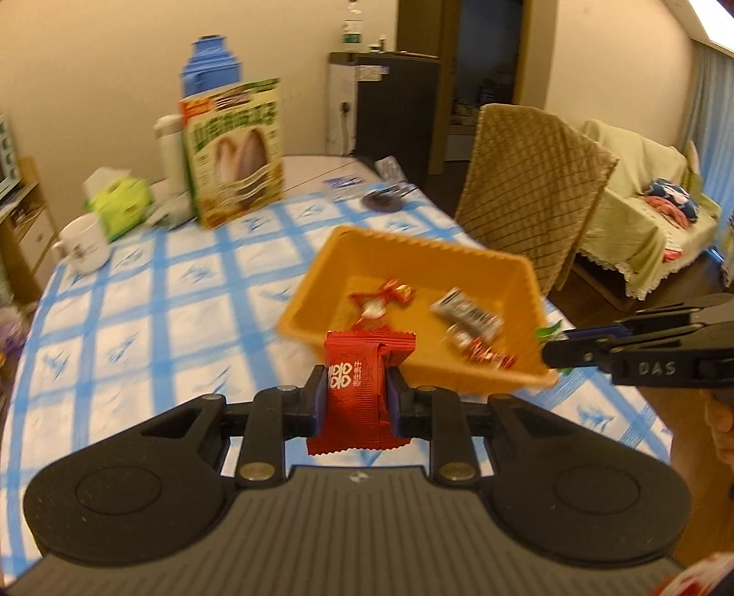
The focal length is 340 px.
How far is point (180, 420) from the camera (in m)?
0.081
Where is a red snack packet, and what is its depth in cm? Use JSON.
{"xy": [363, 381], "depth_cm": 12.9}
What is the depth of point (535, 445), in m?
0.064
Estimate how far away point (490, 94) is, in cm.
353.6
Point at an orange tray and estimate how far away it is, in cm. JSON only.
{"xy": [395, 243], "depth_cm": 45.0}
